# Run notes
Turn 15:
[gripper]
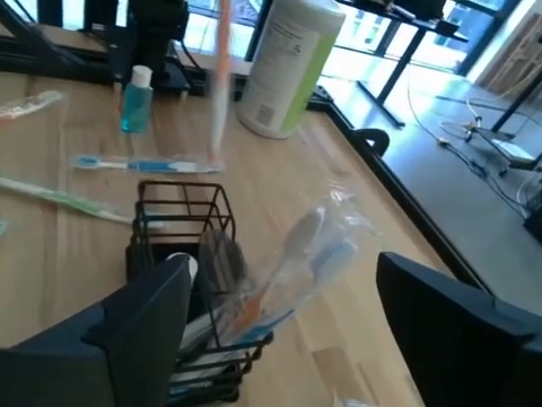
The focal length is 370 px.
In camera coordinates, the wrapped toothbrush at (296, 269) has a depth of 21.3 cm.
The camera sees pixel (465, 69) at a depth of 455.3 cm.
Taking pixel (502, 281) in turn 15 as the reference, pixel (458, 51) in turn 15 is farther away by 224.2 cm.
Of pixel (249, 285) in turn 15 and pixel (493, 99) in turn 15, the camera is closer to pixel (249, 285) in turn 15.
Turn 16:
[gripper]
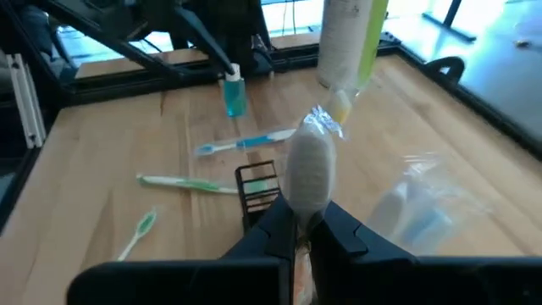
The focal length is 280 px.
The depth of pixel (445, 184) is 37.3 cm.
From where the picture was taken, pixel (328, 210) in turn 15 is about 20.5 cm away.
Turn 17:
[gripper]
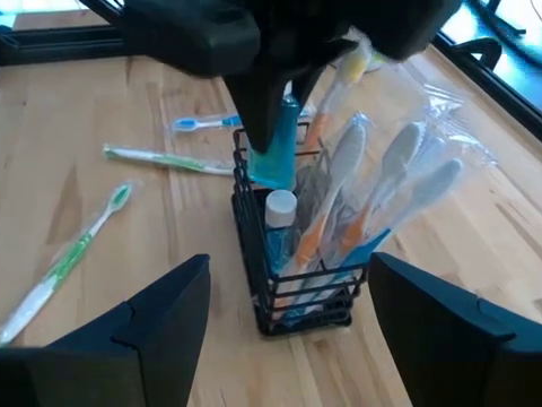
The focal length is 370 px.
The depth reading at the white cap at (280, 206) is 26.4 cm.
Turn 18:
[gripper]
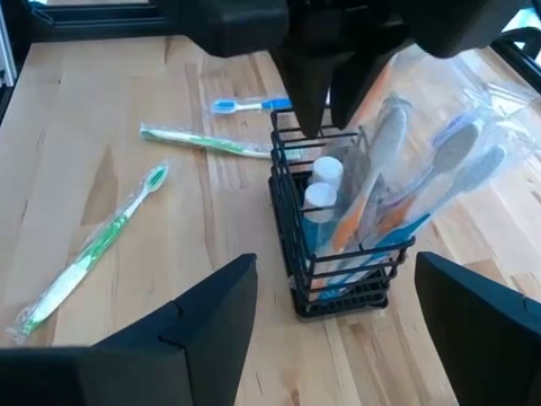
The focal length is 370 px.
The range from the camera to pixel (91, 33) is 56.9 cm.
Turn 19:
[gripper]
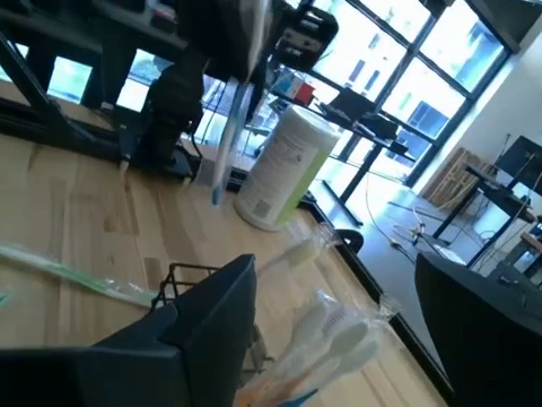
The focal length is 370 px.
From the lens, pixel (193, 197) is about 65.3 cm away.
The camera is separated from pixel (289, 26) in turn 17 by 18.6 cm.
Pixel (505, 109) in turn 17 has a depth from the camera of 55.0 cm.
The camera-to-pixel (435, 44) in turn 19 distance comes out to 412.0 cm.
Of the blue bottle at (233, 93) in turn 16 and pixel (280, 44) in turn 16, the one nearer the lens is the blue bottle at (233, 93) in turn 16.
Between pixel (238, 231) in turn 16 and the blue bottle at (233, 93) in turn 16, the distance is 23.2 cm.
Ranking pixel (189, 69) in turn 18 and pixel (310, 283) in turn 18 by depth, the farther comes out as pixel (189, 69) in turn 18.
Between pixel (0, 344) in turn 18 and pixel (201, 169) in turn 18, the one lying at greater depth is pixel (201, 169) in turn 18.
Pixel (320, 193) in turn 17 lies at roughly 22.9 cm from the camera.
